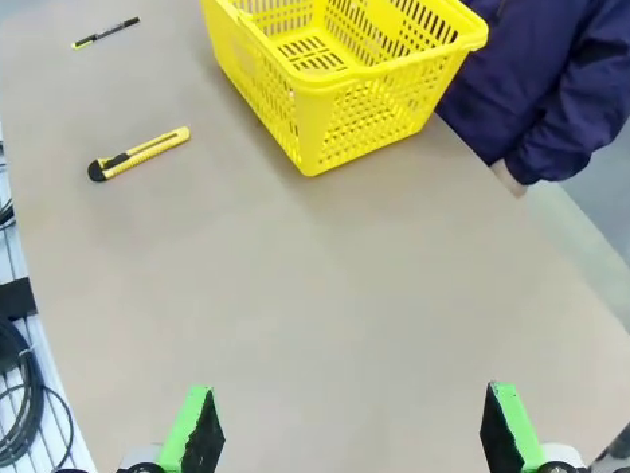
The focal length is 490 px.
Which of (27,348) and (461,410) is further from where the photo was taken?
(27,348)

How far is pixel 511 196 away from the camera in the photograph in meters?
0.617

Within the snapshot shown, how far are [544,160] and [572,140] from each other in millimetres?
69

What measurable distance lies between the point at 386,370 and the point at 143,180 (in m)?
0.376

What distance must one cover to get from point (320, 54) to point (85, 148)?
0.386 meters

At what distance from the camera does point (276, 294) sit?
524mm

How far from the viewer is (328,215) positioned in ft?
1.909

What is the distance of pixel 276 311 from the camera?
1.685 ft

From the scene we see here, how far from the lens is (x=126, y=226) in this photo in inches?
21.94

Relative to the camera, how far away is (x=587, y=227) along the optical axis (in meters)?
1.770

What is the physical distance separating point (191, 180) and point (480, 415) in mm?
436

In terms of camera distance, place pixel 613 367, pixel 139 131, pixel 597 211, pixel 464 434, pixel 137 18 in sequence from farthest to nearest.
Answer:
pixel 597 211
pixel 137 18
pixel 139 131
pixel 613 367
pixel 464 434

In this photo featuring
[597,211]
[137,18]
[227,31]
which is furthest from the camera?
[597,211]

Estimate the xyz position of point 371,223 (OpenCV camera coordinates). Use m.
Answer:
(0.067, -0.015, 0.579)

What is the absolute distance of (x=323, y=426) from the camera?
17.73 inches

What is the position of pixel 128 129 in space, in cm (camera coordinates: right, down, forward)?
(-26.3, -14.9, 64.0)

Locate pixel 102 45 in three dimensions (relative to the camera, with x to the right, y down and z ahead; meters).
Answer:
(-0.370, -0.330, 0.747)

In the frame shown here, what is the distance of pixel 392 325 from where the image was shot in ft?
1.676

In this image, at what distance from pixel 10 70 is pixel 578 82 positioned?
0.935 metres

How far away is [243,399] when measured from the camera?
461 millimetres

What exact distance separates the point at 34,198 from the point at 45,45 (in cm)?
36.7

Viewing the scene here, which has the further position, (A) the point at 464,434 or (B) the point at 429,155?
(B) the point at 429,155

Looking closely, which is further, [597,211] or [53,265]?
[597,211]
